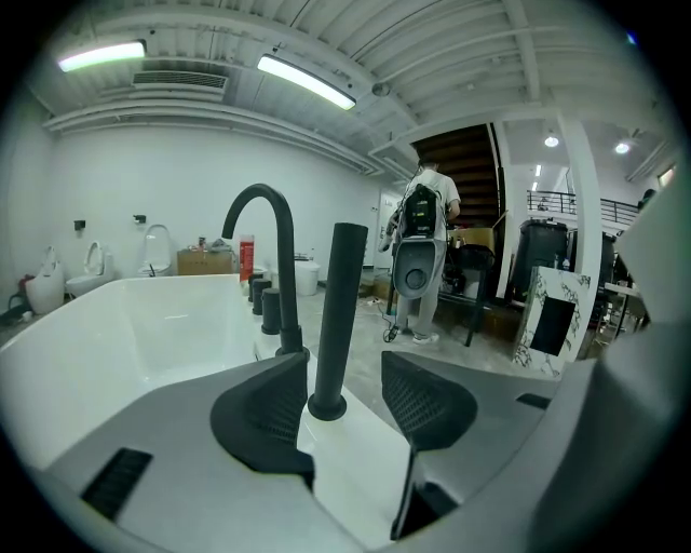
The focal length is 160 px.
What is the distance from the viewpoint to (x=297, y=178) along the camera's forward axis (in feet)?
11.292

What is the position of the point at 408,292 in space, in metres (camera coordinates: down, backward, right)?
(0.194, -1.539, 0.574)

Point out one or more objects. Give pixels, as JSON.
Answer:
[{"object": "wand", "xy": [341, 314]}]

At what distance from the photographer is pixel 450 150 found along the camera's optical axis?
2.906 m

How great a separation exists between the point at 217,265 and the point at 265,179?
2.130m

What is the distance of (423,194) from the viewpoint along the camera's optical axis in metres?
1.480

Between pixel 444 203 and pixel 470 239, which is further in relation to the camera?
pixel 470 239

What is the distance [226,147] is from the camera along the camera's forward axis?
7.661 feet

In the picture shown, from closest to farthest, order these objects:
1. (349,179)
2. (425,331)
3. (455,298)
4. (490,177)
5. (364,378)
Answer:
1. (364,378)
2. (425,331)
3. (455,298)
4. (490,177)
5. (349,179)

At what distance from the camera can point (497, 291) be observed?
7.062ft

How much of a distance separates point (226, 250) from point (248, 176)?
5.868 ft

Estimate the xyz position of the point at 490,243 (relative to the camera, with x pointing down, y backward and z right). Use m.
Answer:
(-0.421, -1.932, 2.051)

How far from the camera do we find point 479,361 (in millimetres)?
1337

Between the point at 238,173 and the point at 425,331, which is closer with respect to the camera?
the point at 425,331

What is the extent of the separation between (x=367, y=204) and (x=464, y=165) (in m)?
2.964

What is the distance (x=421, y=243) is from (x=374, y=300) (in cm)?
185.3

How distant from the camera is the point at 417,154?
3.559 m

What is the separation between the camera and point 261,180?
2.957 m
